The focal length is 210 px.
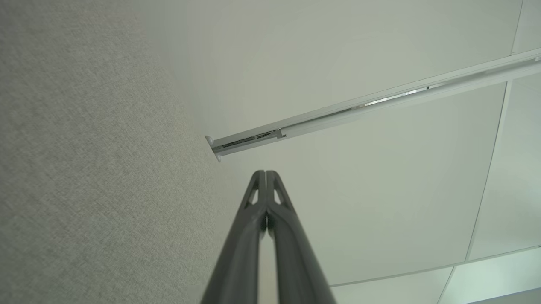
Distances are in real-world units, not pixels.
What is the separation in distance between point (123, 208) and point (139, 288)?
0.237ft

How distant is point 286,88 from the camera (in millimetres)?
686

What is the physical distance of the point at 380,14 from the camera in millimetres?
577

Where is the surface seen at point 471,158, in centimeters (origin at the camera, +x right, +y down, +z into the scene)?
(79.8, 2.6, 79.4)

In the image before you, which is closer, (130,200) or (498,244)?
(130,200)

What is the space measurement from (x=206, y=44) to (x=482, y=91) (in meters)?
0.900

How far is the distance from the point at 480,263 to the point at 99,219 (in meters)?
1.811

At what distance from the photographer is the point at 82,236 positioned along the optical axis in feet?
0.468

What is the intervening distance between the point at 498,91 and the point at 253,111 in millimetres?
826

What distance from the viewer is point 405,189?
87.6 cm

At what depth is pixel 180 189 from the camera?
27.0 cm

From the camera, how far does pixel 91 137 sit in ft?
0.566

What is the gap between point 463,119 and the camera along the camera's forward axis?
719 mm

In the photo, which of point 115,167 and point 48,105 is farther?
point 115,167

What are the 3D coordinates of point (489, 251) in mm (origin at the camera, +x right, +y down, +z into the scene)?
(1250, 569, 1093)

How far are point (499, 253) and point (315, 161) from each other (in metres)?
1.308

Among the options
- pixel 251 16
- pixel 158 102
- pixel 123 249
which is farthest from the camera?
pixel 251 16

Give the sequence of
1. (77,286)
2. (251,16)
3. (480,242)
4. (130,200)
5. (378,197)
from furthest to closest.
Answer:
(480,242)
(378,197)
(251,16)
(130,200)
(77,286)

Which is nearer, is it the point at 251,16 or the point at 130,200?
the point at 130,200

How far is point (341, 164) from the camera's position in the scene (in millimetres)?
817

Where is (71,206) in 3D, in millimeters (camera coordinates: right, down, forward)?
(-142, 39, 142)

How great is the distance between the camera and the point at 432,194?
0.886m
